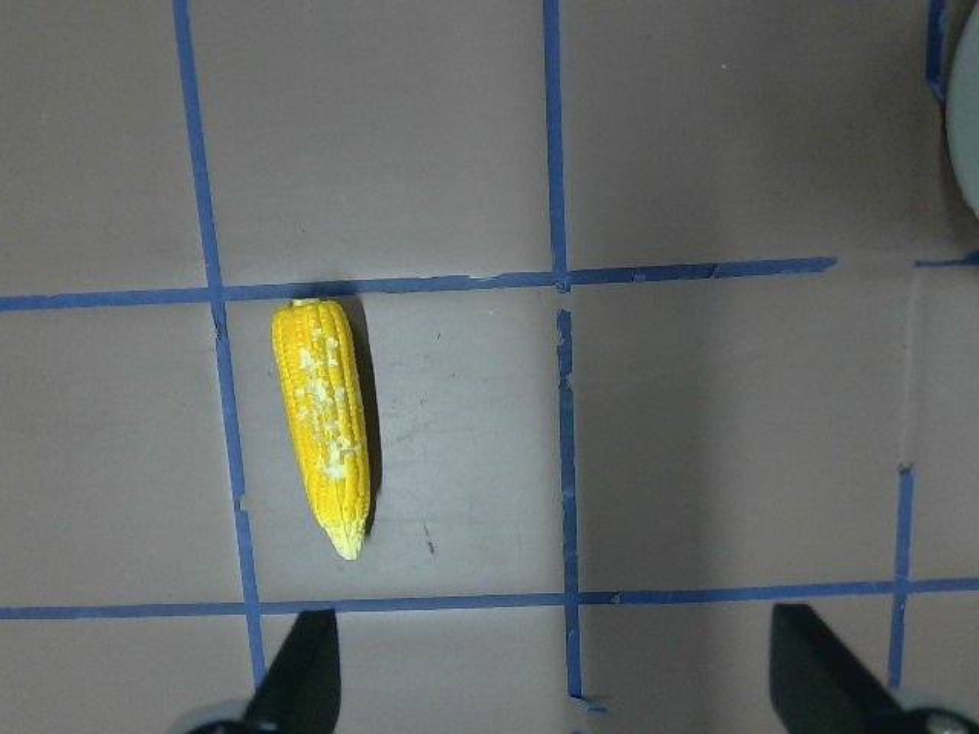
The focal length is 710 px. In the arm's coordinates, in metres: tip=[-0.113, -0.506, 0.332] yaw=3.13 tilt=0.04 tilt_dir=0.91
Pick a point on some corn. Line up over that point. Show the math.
Corn: pixel (311, 329)
Spot straight below the gripper: (525, 383)
Error right in the image ≈ -0.134 m
Error up in the image ≈ 0.044 m
Image right, in the arm's axes = (cos(yaw), sin(yaw)) = (cos(3.13), sin(3.13)) = (-1.000, 0.012)
Image up, in the arm's axes = (-sin(yaw), cos(yaw)) = (-0.012, -1.000)
Move = error right × image right + error up × image up = -0.134 × (-1.000, 0.012) + 0.044 × (-0.012, -1.000) = (0.133, -0.046) m
Target = tip + move = (-0.113, -0.506) + (0.133, -0.046) = (0.020, -0.552) m
Distance to move = √(0.133² + (-0.046)²) = 0.141 m
Lined up to begin with (within 0.02 m)? 0.141 ≥ 0.02, so no
